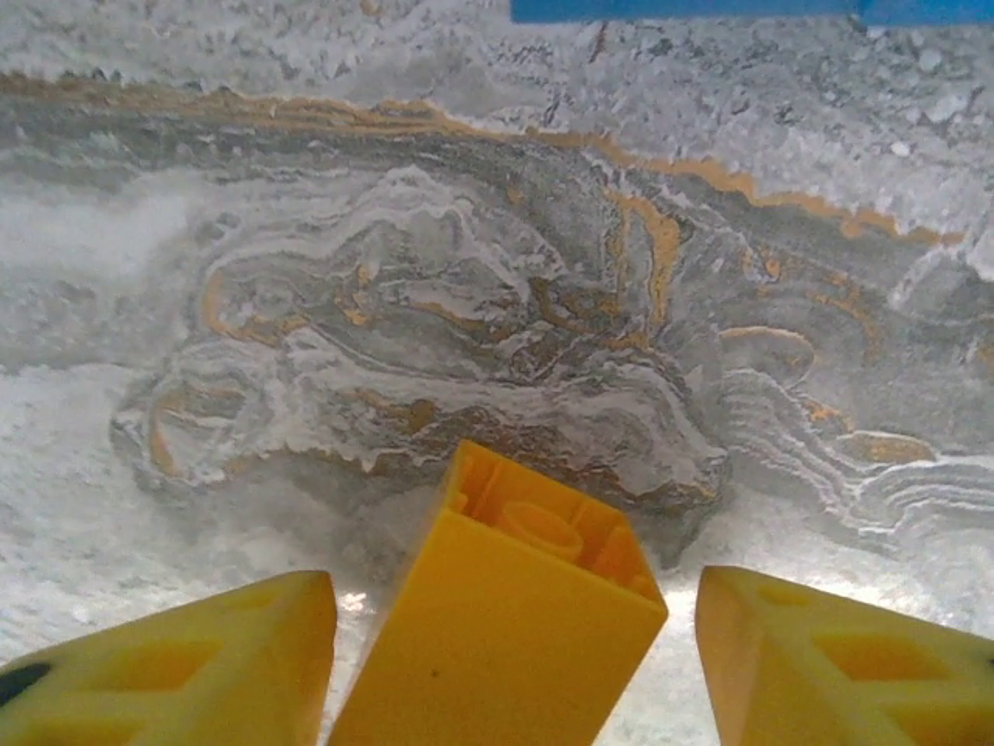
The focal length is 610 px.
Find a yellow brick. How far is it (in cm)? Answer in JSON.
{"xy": [497, 653], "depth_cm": 7.6}
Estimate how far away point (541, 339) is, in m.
0.101
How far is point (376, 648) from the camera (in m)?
0.077
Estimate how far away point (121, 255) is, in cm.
10.0
